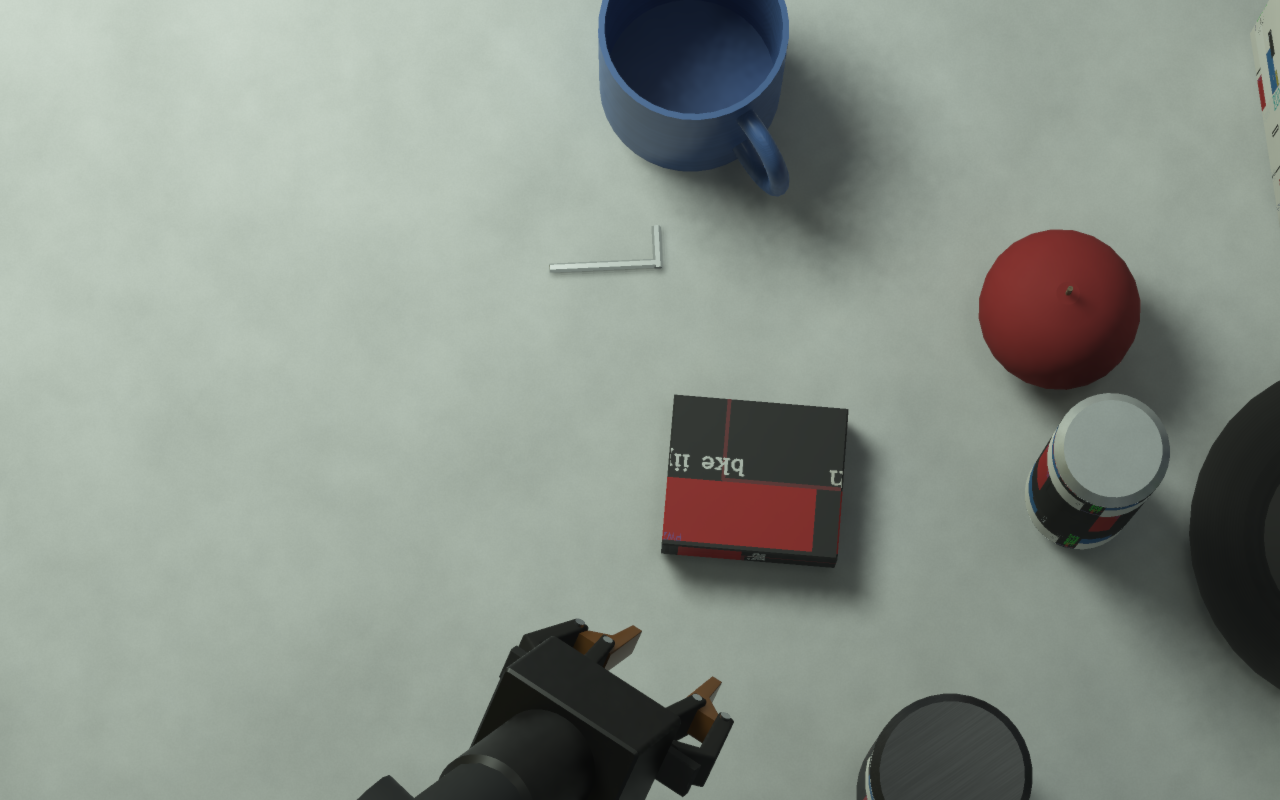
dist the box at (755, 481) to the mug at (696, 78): 0.21 meters
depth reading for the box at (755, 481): 1.79 meters
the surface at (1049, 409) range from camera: 1.83 meters
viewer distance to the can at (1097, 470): 1.69 meters
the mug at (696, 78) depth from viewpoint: 1.86 meters
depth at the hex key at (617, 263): 1.84 meters
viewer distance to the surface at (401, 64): 1.86 meters
